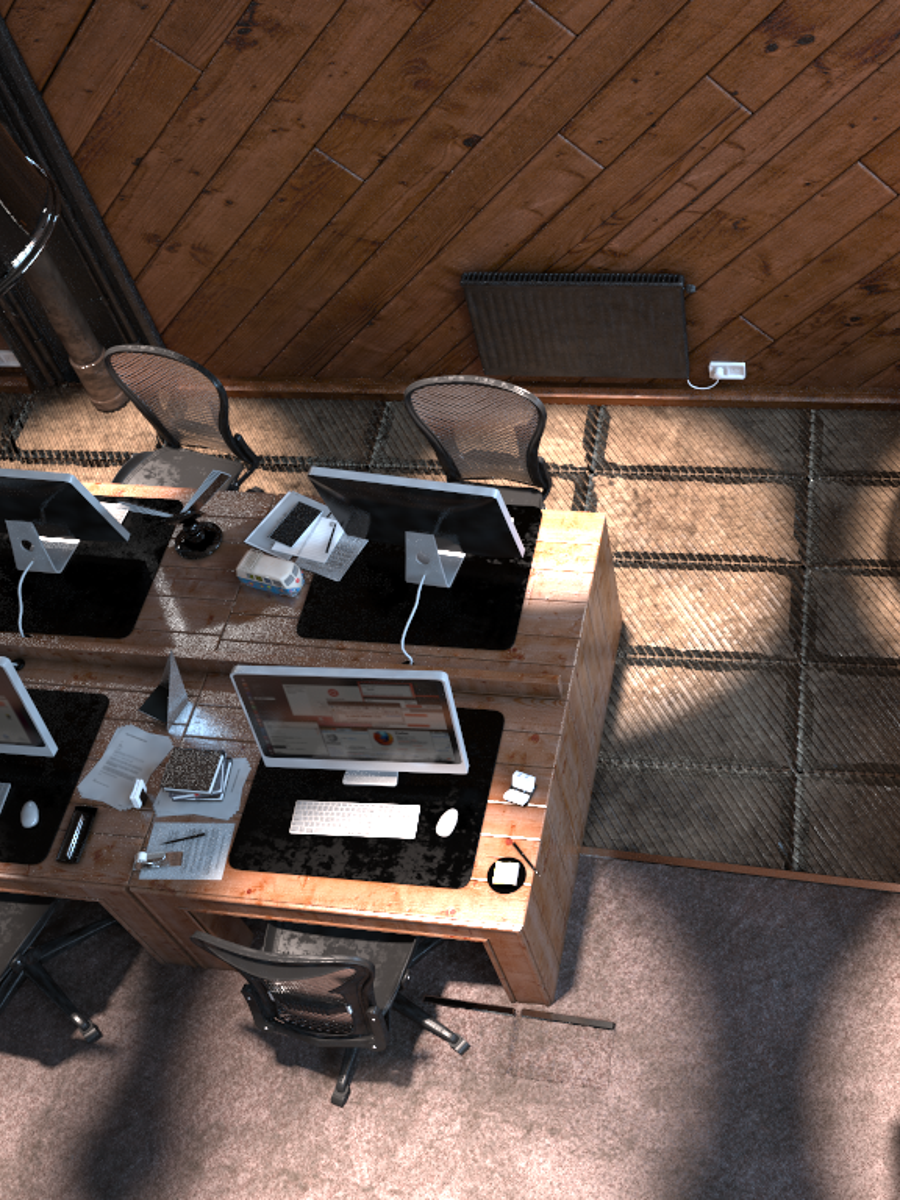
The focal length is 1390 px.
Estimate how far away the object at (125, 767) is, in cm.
495.4
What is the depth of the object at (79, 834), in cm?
479.5
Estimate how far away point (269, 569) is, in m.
5.295
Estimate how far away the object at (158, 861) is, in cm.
470.0
